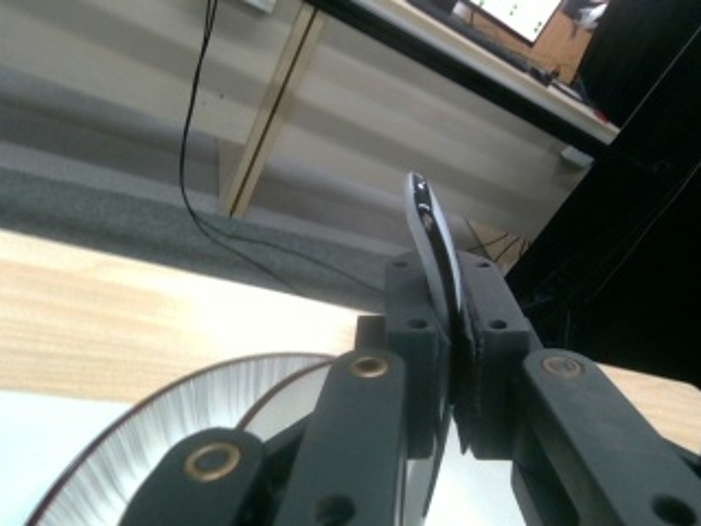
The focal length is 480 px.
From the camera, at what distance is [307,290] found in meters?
1.360

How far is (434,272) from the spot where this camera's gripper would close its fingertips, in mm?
27

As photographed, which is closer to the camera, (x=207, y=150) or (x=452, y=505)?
(x=452, y=505)

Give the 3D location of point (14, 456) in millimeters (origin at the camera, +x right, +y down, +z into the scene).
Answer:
(-103, 60, 156)

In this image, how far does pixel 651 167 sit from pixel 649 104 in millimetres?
158

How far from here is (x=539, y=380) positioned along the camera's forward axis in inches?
2.57

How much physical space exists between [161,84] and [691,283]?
141.9 centimetres

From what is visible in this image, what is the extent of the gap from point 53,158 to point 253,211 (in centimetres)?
52.4

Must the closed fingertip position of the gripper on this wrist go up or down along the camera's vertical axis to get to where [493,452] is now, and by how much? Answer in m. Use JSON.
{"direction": "down", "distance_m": 0.024}

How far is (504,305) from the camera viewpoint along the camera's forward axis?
0.082 m

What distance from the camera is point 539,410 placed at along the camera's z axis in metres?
0.063

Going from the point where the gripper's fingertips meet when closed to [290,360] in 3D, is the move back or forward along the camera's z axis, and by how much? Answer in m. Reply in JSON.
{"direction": "forward", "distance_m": 0.084}

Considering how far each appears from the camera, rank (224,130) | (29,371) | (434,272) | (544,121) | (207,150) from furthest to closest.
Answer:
(207,150) → (224,130) → (544,121) → (29,371) → (434,272)

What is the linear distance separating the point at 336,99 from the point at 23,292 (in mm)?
1175

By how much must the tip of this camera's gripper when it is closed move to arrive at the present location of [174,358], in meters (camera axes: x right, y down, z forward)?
(-0.103, 0.038, 0.122)

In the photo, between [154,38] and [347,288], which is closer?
[154,38]

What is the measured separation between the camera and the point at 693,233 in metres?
1.186

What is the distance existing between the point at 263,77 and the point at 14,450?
1197 mm

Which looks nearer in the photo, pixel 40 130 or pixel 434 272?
pixel 434 272

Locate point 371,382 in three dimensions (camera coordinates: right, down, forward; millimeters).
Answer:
(3, 17, 67)

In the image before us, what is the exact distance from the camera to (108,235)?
117.9 centimetres

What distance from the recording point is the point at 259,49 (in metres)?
1.175

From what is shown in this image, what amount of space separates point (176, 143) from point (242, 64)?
1.673ft

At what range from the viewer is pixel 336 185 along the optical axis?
74.27 inches

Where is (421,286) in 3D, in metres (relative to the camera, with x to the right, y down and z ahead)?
(0.014, 0.004, 0.091)

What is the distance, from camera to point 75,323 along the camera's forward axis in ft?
0.741

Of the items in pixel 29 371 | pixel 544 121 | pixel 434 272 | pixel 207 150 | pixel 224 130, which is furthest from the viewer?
pixel 207 150
